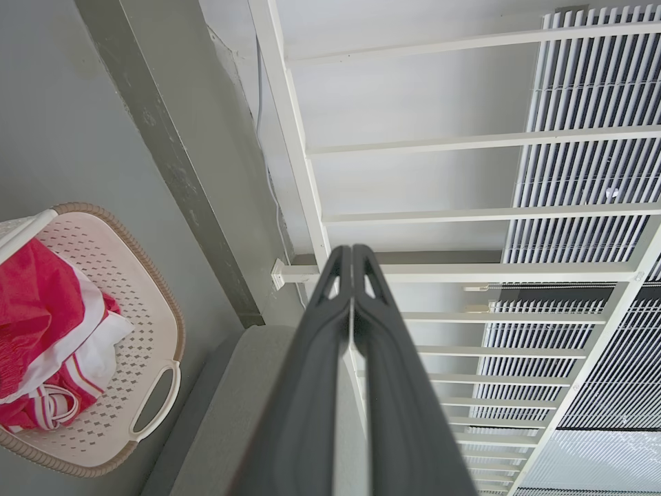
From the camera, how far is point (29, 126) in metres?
0.437

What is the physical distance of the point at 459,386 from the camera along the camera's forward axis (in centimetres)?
136.7

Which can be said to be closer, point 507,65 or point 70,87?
point 70,87

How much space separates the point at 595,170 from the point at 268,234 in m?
0.848

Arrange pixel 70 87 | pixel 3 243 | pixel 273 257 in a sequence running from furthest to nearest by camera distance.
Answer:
pixel 273 257 > pixel 70 87 > pixel 3 243

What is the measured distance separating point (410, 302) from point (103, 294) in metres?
0.991

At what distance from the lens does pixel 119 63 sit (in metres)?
0.543

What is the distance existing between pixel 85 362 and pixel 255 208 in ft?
1.812

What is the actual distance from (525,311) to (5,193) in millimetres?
1269

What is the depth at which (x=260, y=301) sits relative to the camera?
3.110 feet

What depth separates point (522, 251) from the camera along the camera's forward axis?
902mm

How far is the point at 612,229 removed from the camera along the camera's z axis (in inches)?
31.95

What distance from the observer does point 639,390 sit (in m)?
1.278

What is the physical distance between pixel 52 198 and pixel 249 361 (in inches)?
17.61

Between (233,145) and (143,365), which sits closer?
(143,365)

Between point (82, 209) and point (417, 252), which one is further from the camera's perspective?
point (417, 252)

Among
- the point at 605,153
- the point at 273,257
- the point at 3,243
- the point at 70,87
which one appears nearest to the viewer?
the point at 3,243

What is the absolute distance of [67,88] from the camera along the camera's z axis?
1.599ft

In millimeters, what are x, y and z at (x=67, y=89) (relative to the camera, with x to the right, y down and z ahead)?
(-391, -235, 487)

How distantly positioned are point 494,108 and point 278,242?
720mm

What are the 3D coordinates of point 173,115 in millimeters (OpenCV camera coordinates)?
(-283, -241, 606)

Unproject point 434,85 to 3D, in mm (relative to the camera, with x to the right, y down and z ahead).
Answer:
(266, -415, 830)

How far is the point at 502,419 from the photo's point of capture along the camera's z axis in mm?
1386
